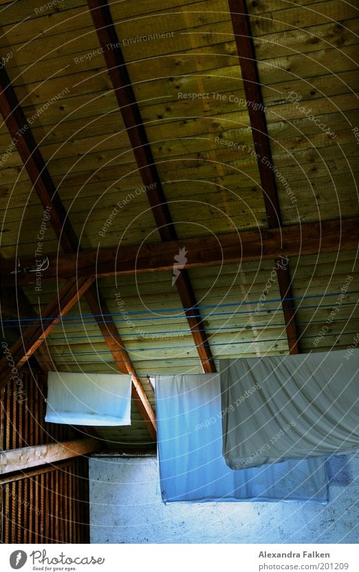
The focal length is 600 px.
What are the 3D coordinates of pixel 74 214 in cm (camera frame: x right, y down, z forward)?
(-105, -72, 601)

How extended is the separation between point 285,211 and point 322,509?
12.9ft

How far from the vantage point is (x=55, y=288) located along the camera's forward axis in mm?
6687

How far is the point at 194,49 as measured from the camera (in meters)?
4.78

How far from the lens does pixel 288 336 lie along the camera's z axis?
20.5 ft

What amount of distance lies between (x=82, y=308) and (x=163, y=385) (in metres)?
1.27

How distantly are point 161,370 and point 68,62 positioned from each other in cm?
368

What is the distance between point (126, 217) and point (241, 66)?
1.93 meters

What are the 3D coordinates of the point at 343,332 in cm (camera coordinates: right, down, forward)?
(173, 49, 632)

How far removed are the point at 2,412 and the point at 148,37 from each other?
14.8ft

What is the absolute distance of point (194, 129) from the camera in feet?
17.1

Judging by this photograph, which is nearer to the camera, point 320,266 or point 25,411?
point 320,266

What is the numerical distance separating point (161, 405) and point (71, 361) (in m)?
1.53

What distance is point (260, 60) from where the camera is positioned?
4682 millimetres

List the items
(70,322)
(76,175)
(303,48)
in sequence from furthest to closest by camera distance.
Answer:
(70,322) → (76,175) → (303,48)

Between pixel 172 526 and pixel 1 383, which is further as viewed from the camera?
pixel 172 526

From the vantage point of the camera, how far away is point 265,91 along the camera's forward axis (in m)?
4.85

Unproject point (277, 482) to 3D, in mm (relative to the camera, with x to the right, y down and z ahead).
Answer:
(1088, 2176, 6652)

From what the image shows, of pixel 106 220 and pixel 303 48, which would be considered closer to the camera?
pixel 303 48

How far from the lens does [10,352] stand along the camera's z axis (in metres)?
6.23

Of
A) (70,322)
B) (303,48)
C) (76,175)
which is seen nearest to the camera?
(303,48)

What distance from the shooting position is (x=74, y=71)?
201 inches

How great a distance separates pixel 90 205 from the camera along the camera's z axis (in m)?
5.90
